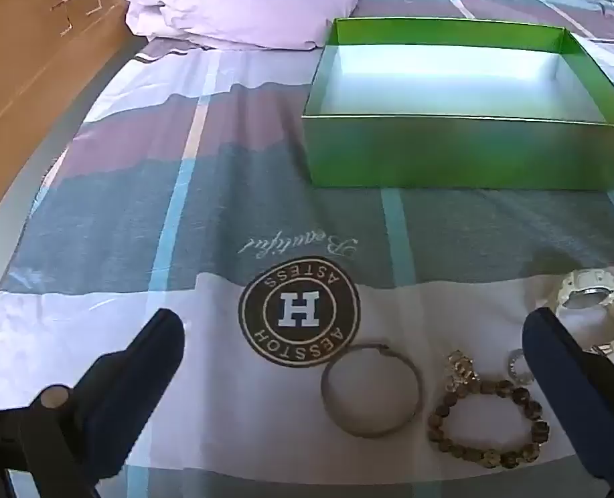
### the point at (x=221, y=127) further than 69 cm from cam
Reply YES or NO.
NO

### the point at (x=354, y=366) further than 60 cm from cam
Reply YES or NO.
NO

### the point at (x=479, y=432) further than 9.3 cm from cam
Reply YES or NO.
YES

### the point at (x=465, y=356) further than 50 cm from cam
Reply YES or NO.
NO

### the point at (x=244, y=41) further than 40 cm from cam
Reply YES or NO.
YES

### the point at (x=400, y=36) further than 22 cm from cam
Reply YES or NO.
YES

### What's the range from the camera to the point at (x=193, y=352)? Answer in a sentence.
I'd estimate 25.5 cm.

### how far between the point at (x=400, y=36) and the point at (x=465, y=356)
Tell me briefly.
Just about 35.1 cm.

